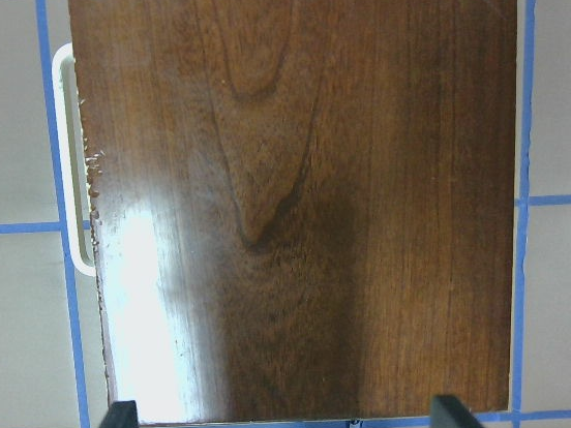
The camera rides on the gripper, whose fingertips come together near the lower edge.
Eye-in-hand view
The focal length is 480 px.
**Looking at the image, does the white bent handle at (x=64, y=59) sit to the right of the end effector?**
No

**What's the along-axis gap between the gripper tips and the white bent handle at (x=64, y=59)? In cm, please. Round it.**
19

